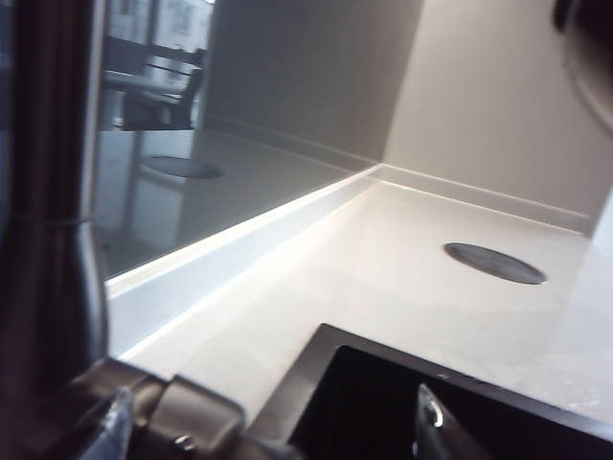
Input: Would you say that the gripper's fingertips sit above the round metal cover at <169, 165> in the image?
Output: no
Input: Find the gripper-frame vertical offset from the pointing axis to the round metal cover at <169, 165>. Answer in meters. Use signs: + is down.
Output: 0.039
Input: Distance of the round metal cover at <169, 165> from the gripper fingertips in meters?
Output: 0.277
